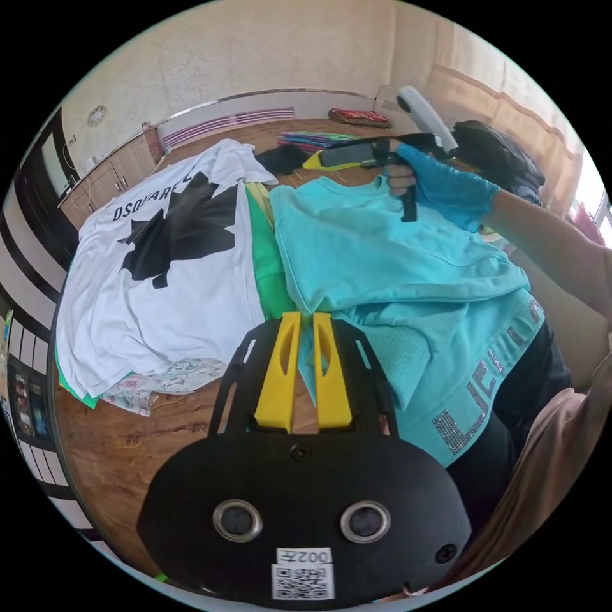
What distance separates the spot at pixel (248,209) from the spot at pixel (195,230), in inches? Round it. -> About 4 in apart.
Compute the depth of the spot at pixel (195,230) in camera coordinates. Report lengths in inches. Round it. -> Approximately 9 in.
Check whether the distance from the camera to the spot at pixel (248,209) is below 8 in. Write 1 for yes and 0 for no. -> 0
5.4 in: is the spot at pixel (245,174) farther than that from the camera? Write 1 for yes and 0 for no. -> 1
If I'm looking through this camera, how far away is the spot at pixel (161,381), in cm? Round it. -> Roughly 34 cm.
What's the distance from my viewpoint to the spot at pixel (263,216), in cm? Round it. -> 27 cm or so.
